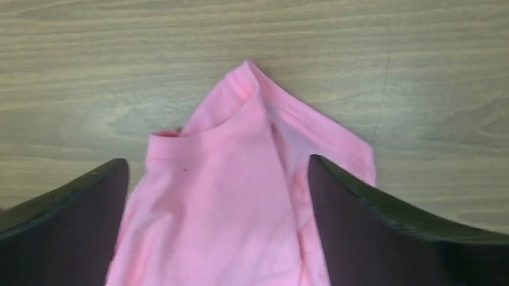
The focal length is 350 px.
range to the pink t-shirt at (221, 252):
0.28 m
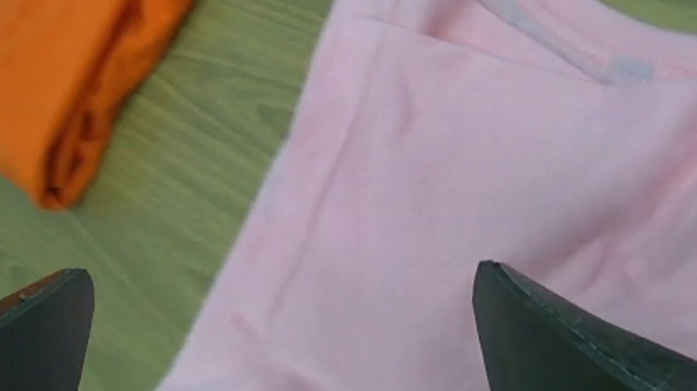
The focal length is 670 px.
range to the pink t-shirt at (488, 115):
0.26 m
